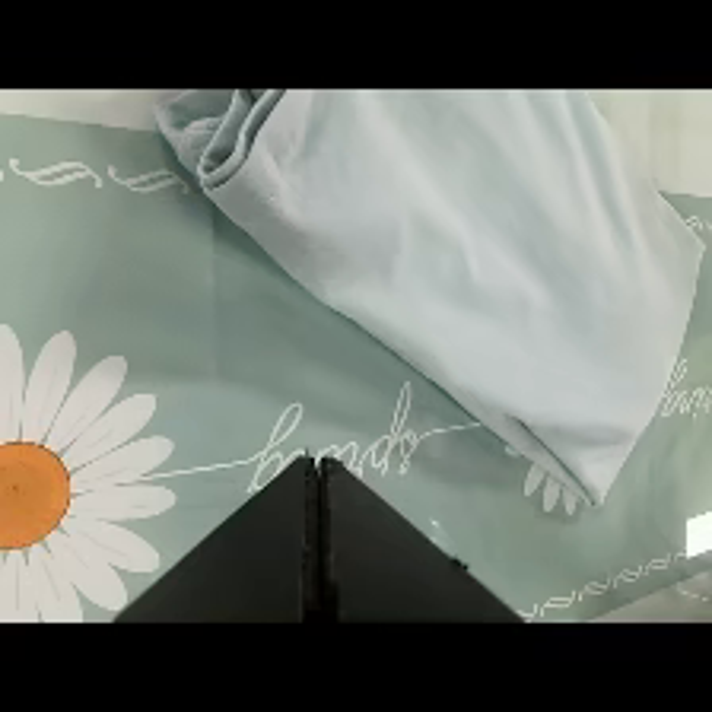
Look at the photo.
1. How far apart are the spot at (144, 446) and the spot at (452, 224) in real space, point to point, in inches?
approx. 7.4 inches
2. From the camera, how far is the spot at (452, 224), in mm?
approx. 382 millimetres
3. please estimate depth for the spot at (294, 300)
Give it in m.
approx. 0.334 metres
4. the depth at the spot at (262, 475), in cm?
approx. 32.6 centimetres
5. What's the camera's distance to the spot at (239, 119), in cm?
approx. 31.6 centimetres
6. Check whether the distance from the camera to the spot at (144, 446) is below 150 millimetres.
no
